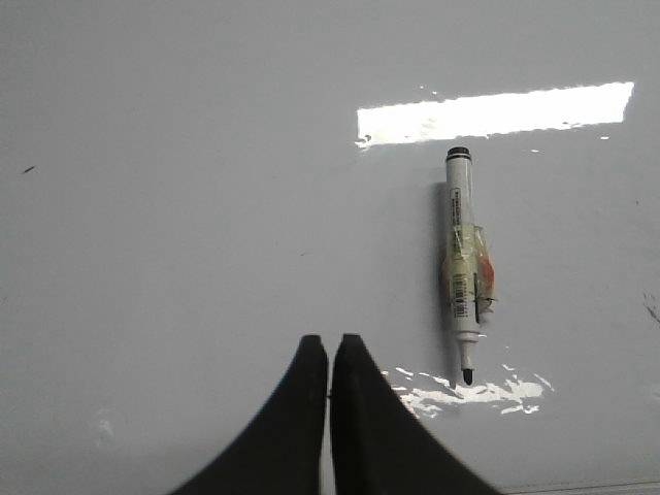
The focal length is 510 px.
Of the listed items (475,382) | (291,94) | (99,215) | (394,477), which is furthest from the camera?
(291,94)

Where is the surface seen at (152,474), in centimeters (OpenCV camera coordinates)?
(-9.4, 13.0, 27.0)

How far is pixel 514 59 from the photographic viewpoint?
0.36m

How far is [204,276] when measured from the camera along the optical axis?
0.30 metres

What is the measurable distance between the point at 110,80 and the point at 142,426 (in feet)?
0.74

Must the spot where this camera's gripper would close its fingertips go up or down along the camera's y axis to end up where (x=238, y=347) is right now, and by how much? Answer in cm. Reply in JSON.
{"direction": "down", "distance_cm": 3.6}

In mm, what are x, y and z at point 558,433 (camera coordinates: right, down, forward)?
(123, 112, 277)

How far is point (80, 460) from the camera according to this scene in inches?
10.74

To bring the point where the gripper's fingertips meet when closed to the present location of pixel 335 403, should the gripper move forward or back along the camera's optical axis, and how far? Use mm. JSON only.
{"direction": "back", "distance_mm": 17}

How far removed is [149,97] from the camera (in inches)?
13.66

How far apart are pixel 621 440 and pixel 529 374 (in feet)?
0.18

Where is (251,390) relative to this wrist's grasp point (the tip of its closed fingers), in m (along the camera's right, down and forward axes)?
(-0.044, 0.058, 0.168)

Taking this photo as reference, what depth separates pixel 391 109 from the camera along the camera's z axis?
345 millimetres

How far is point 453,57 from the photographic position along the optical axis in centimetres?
35.9

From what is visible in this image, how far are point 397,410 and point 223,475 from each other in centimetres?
3.1

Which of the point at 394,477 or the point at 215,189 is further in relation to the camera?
the point at 215,189

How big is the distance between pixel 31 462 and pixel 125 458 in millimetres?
50

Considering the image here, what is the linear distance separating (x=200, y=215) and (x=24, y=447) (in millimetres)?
157

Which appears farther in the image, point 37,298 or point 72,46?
point 72,46

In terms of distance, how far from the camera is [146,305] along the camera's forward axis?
299 millimetres

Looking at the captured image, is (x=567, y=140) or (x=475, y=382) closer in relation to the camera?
(x=475, y=382)

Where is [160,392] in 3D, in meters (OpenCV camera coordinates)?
(-0.094, 0.092, 0.284)

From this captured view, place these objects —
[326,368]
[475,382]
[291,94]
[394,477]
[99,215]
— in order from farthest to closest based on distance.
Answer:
[291,94]
[99,215]
[475,382]
[326,368]
[394,477]

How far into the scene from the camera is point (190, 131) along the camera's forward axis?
0.34m

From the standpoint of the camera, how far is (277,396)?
8.4cm

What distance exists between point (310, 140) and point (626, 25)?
24.2 cm

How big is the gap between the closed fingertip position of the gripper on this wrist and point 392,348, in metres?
0.18
